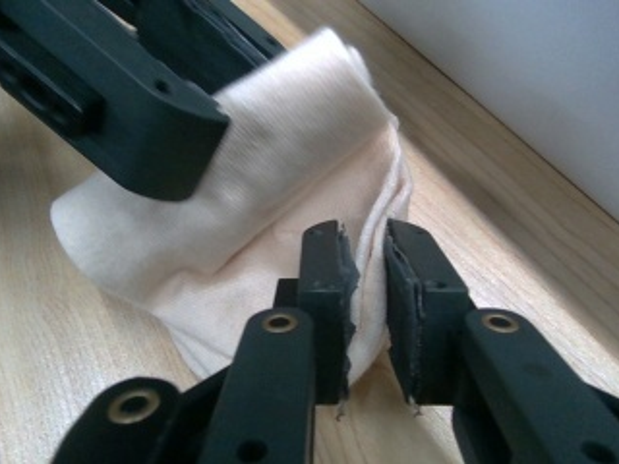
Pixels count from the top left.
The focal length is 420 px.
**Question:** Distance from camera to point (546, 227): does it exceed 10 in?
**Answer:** nope

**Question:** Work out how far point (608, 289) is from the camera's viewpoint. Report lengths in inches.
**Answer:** 4.5

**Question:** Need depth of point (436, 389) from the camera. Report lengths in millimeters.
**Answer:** 74

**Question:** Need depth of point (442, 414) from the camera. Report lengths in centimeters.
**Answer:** 10.7

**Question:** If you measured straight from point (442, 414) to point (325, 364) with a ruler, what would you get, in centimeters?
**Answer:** 5.5

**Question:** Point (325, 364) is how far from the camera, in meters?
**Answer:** 0.070

